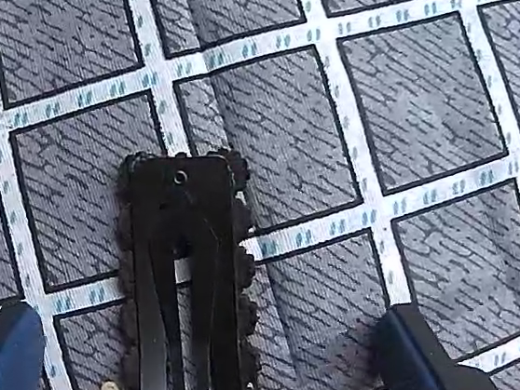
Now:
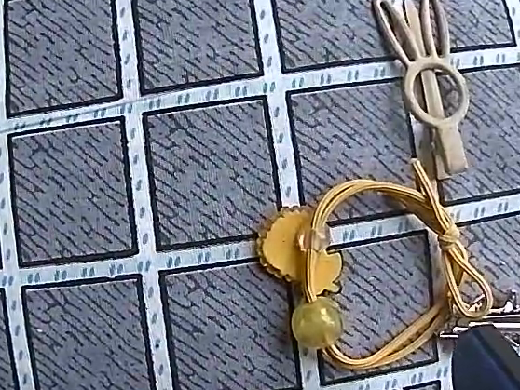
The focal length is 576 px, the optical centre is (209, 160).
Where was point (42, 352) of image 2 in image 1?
out of view
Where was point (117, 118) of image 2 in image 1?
out of view
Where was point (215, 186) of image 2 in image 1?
out of view
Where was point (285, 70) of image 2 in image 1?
out of view
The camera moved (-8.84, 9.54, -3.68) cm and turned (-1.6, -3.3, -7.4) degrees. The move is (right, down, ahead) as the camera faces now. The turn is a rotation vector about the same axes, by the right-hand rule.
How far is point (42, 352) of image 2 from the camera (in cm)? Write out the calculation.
Match in image 1: out of view, so can't triangulate
Estimated depth ≈ 15.2 cm
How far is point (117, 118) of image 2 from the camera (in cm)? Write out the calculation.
Match in image 1: out of view, so can't triangulate
Estimated depth ≈ 15.9 cm
